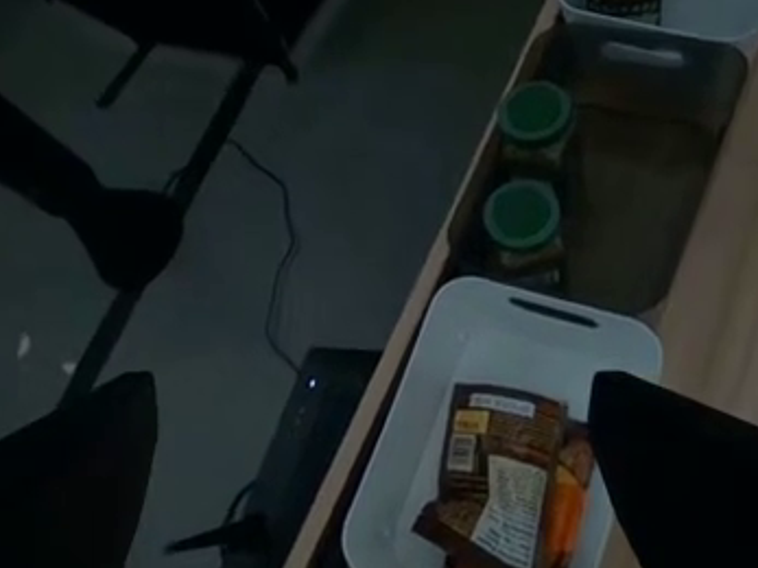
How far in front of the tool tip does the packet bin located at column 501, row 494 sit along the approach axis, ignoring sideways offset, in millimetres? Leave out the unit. 277
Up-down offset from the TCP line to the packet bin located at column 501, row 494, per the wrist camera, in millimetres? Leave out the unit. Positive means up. -222
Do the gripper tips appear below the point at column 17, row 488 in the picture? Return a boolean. False
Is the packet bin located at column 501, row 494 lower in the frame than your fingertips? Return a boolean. True
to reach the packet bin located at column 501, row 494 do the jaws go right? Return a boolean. True
